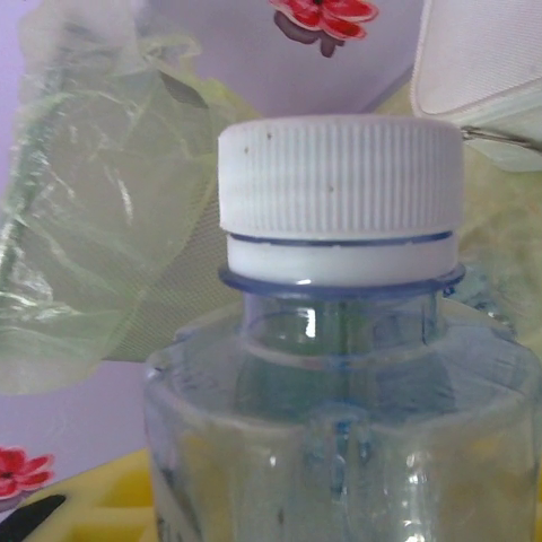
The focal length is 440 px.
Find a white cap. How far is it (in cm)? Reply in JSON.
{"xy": [338, 183], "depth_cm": 6.8}
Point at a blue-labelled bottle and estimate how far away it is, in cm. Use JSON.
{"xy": [297, 412], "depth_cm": 6.6}
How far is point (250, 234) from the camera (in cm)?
7.1
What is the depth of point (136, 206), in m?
0.241
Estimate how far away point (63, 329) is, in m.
0.257
